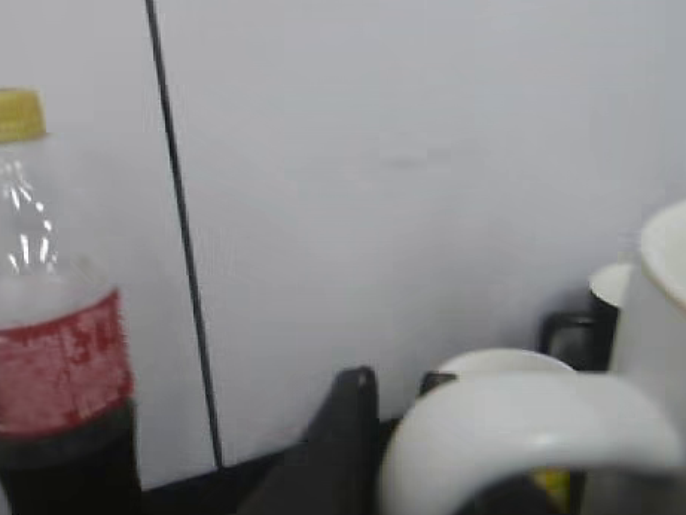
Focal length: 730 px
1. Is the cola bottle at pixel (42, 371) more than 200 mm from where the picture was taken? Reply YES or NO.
YES.
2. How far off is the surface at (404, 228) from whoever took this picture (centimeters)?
About 45.3 cm.
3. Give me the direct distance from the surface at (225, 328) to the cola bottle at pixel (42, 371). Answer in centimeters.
Best guess: 13.3 cm.
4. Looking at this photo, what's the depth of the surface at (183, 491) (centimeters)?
43.9 cm.
